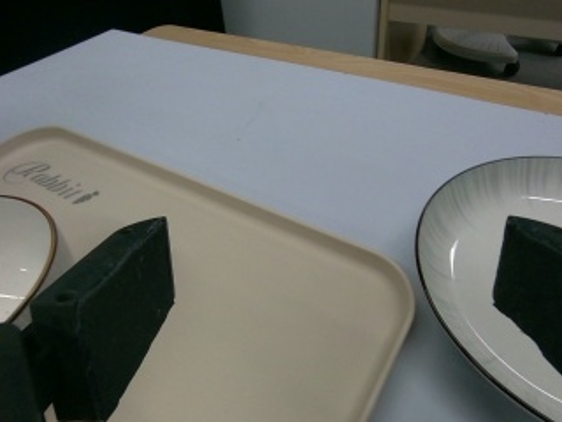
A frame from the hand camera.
Point to a plate. If something is missing from the image, reply 'absent'.
column 473, row 218
distance camera the spot at column 213, row 72
A rough figure will do.
18 inches.
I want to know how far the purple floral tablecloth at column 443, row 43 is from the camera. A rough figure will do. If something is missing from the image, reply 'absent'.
absent
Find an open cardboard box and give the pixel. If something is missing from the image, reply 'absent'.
absent
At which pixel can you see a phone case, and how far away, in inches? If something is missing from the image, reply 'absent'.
absent
Tell me which of the spot at column 306, row 368 and the spot at column 283, row 30 sits nearer to the lens.
The spot at column 306, row 368.
